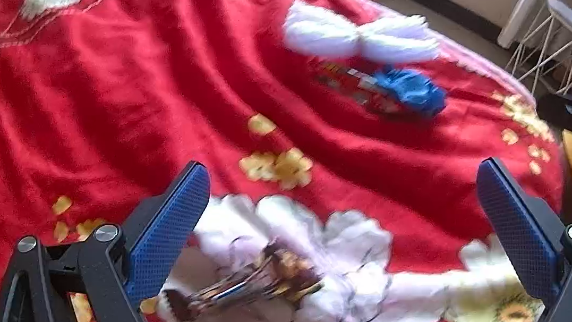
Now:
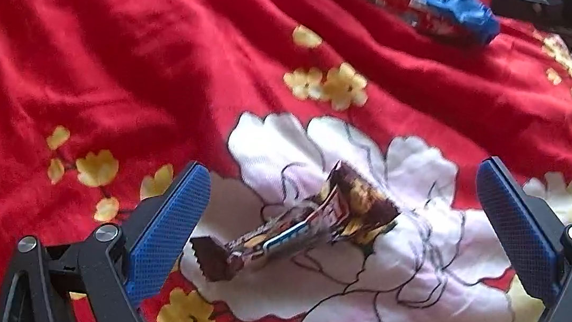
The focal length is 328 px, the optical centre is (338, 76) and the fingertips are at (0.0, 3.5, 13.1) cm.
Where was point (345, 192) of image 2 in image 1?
[275, 262]
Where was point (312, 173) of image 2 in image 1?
[256, 244]
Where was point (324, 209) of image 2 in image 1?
[258, 274]
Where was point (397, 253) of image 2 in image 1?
[321, 309]
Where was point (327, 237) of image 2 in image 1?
[263, 295]
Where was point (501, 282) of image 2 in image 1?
out of view
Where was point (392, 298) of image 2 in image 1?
out of view
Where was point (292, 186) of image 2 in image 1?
[239, 255]
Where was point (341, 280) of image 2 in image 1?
out of view
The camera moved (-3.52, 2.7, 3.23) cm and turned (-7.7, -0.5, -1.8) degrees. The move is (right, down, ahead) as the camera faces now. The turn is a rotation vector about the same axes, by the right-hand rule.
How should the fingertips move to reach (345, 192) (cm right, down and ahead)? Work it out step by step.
Same point in image 1: (275, 262)
Lens distortion: too large to triangulate
Depth by eye ≈ 12.4 cm
Right of the camera ≈ 0.3 cm
Down from the camera ≈ 4.6 cm
Offset = (right, down, depth) - fingertips = (0.3, 4.6, 12.4) - (0.0, 3.5, 13.1) = (0.3, 1.1, -0.7) cm
Is that point where the fingertips would close? yes
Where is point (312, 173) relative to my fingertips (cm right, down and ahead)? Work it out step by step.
Same point in image 1: (256, 244)
Lens distortion: too large to triangulate
Depth by eye ≈ 14.0 cm
Right of the camera ≈ -1.2 cm
Down from the camera ≈ 4.3 cm
Offset = (right, down, depth) - fingertips = (-1.2, 4.3, 14.0) - (0.0, 3.5, 13.1) = (-1.2, 0.8, 0.9) cm
Is that point where the fingertips would close? maybe
